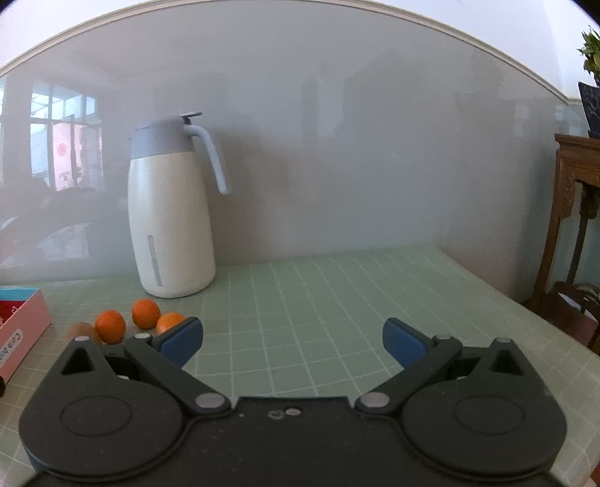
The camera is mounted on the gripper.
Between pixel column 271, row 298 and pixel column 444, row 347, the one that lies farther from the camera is pixel column 271, row 298.
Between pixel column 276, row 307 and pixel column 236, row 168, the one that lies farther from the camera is pixel column 236, row 168.
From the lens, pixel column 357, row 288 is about 418 mm away.
